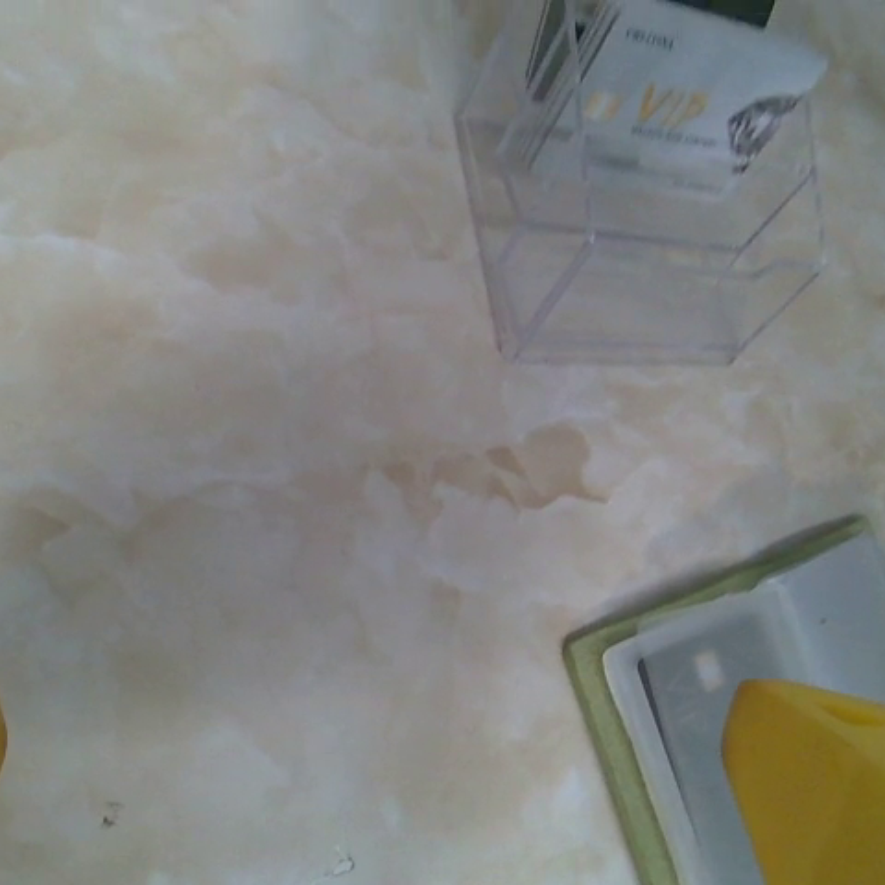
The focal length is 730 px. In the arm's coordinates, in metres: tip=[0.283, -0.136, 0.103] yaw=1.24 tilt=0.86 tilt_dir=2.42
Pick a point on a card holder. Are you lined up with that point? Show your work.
Card holder: at (631, 295)
Where the gripper would land, going straight down: (204, 701)
Error right in the picture ≈ 0.144 m
Error up in the picture ≈ 0.139 m
Picture right, in the arm's axes = (cos(yaw), sin(yaw)) = (cos(1.24), sin(1.24)) = (0.325, 0.946)
Picture up, in the arm's axes = (-sin(yaw), cos(yaw)) = (-0.946, 0.325)
Move = error right * picture right + error up * picture up = 0.144 * (0.325, 0.946) + 0.139 * (-0.946, 0.325) = (-0.085, 0.181) m
Target = tip + move = (0.283, -0.136) + (-0.085, 0.181) = (0.198, 0.045) m
Distance to move = sqrt((-0.085)^2 + 0.181^2) = 0.200 m
Lined up (within 0.02 m)? 0.200 >= 0.02, so no
